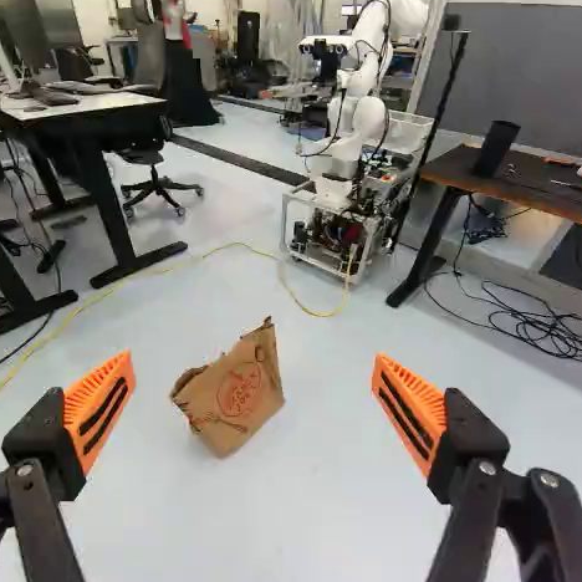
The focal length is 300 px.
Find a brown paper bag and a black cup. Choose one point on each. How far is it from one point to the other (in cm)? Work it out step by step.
Brown paper bag: pixel (226, 398), depth ≈ 88.9 cm
Black cup: pixel (504, 132), depth ≈ 94.2 cm
Difference in the image plane ≈ 121.8 cm
Depth difference = 94.2 - 88.9 = 5.3 cm
Distance = √(difference in the image plane² + depth difference²) = √(121.8² + 5.3²) = 121.9 cm
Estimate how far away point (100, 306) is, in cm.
144.7
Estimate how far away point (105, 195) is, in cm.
128.3
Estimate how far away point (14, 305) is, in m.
1.278
